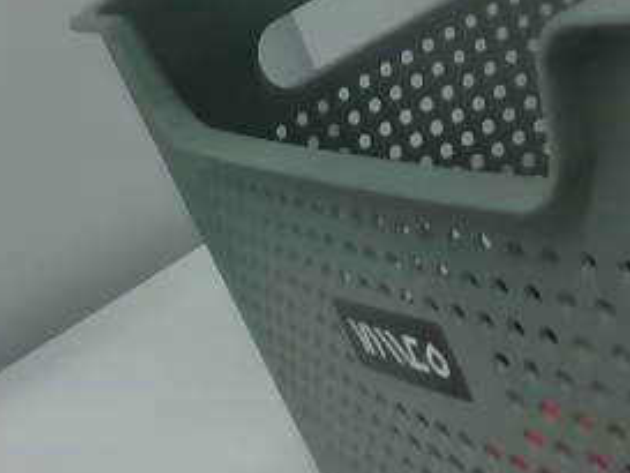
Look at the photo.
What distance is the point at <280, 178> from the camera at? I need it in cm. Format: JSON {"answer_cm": 35.1}
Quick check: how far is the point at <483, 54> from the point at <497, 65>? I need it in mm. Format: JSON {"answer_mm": 8}
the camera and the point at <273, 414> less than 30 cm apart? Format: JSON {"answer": false}
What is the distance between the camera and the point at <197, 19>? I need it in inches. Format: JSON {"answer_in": 19.6}
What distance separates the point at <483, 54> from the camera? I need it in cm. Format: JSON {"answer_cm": 55.6}
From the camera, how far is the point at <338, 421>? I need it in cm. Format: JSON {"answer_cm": 44.2}
